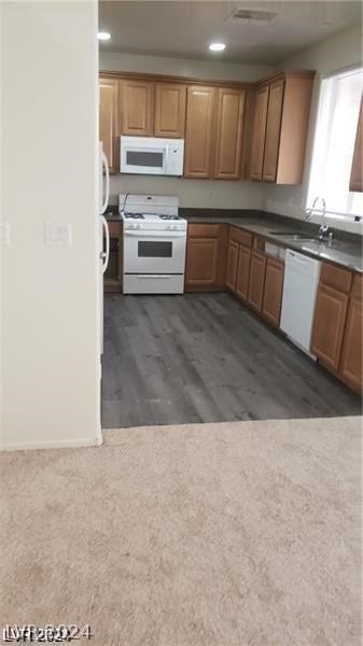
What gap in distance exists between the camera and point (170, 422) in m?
3.04

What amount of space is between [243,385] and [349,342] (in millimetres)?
795

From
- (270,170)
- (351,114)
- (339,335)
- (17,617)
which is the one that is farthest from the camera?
(270,170)

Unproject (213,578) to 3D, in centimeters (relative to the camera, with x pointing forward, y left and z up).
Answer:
(190, -12, -97)

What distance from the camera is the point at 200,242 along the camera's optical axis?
20.0 feet

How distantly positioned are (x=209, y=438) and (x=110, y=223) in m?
3.61

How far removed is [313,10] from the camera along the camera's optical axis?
3.95 m

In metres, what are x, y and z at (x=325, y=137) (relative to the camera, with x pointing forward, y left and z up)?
(5.09, -1.46, 1.88)

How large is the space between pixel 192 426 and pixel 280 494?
0.74 m

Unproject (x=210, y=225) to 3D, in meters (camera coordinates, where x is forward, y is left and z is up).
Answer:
(6.07, -0.35, 1.18)

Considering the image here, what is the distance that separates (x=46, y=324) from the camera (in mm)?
2523

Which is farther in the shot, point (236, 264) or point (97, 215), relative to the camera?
point (236, 264)

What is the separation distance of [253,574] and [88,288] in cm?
148

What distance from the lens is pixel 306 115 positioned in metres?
5.25

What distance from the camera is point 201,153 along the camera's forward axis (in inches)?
242

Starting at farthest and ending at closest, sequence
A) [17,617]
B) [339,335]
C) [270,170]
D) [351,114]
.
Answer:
[270,170]
[351,114]
[339,335]
[17,617]

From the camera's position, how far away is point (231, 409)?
10.7ft

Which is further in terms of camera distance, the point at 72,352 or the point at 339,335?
the point at 339,335

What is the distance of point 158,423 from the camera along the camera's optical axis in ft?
9.89

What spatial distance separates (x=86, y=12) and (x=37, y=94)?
1.33ft

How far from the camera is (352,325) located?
3.46m

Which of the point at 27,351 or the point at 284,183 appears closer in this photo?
the point at 27,351

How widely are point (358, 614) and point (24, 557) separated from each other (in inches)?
49.6
